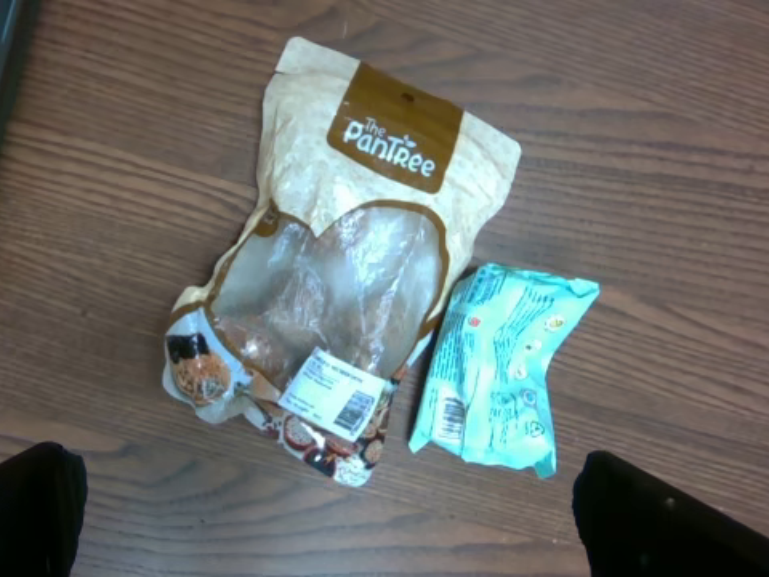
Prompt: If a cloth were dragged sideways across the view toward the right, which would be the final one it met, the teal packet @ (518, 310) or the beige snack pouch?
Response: the teal packet

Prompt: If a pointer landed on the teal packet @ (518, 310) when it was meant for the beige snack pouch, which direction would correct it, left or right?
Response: left

